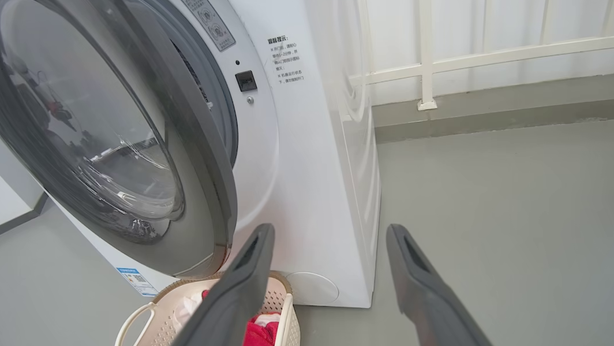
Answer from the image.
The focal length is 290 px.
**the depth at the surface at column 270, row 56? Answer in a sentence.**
I'd estimate 0.316 meters.

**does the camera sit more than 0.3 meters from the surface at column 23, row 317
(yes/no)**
Yes.

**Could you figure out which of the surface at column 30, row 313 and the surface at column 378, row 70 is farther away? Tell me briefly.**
Looks like the surface at column 378, row 70.

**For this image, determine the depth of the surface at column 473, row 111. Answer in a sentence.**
It's 1.022 meters away.

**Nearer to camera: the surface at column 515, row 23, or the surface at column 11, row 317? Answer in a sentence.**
The nearer one is the surface at column 11, row 317.

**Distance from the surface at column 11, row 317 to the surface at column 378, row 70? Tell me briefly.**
Estimated: 1.490 meters.

